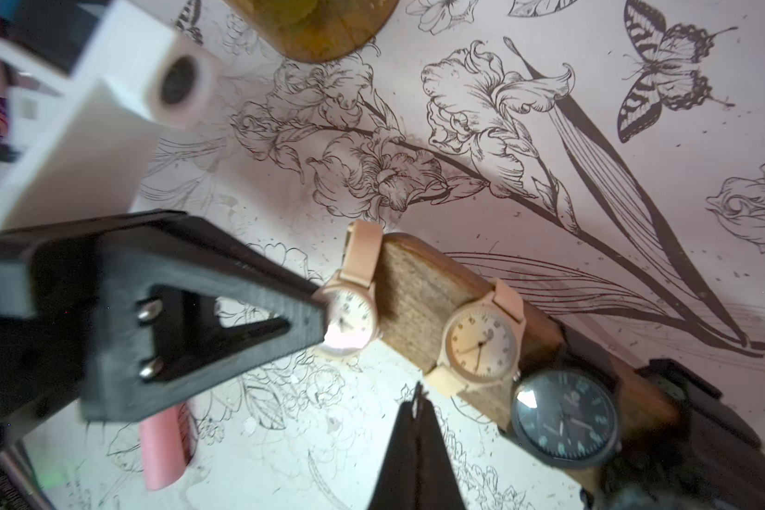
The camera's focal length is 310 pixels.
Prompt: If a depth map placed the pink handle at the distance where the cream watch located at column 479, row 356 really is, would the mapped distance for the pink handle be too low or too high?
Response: too low

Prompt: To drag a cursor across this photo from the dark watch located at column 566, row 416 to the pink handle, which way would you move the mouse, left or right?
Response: left

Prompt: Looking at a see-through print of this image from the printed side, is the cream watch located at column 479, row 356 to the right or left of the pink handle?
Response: right

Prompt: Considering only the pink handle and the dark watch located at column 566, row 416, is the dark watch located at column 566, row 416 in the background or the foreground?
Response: the foreground

